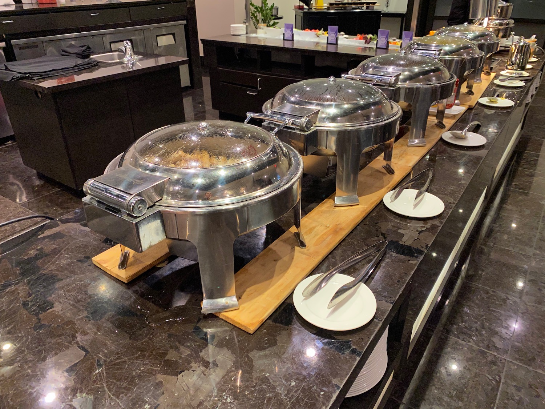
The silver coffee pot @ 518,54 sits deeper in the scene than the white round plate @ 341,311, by 2.26 meters.
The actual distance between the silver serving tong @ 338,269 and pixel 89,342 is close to 0.57 meters.
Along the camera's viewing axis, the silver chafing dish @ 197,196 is 1.10 meters out.
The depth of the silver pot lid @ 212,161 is 1.13 meters.
